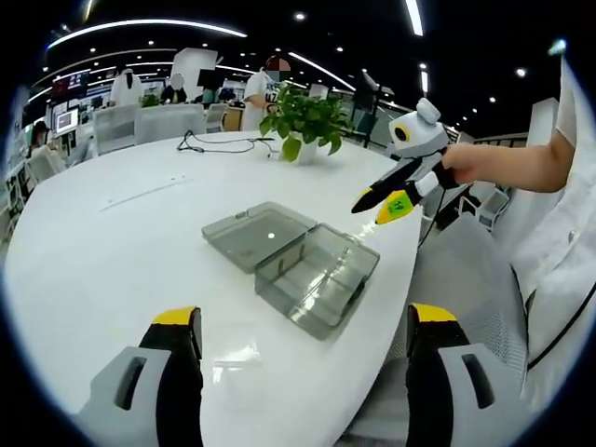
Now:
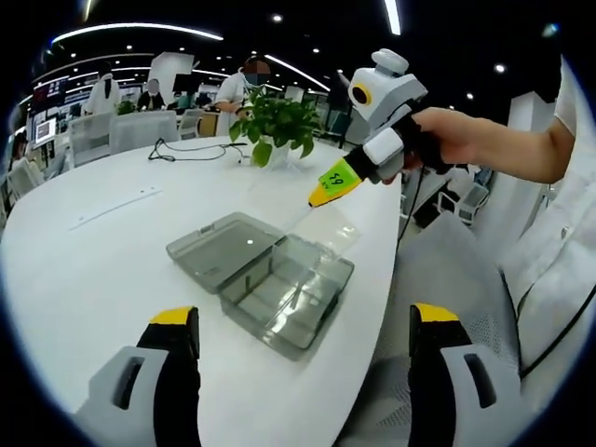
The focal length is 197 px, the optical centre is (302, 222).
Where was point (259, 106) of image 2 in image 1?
[288, 103]
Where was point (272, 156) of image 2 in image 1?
[301, 152]
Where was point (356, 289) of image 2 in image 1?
[380, 278]
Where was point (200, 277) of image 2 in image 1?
[235, 258]
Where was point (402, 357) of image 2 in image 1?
hidden
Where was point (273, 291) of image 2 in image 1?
[303, 275]
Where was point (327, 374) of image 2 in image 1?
[350, 355]
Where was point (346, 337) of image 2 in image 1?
[369, 322]
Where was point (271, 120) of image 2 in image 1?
[300, 117]
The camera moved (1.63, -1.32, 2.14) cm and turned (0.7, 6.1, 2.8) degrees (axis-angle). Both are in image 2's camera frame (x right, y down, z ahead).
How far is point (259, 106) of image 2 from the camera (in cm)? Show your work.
Same point in image 1: (288, 103)
Lens distortion: too large to triangulate
Depth by eye ~ 61.9 cm
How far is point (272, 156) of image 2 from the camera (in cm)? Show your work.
Same point in image 1: (301, 152)
Lens distortion: small
With the camera's turn undone = (301, 152) rotated by (-0.7, -6.1, -2.8) degrees = (277, 155)
Disparity in x = 277 - 272 = 5 px, too small to triangulate
Depth by eye ~ 67.6 cm
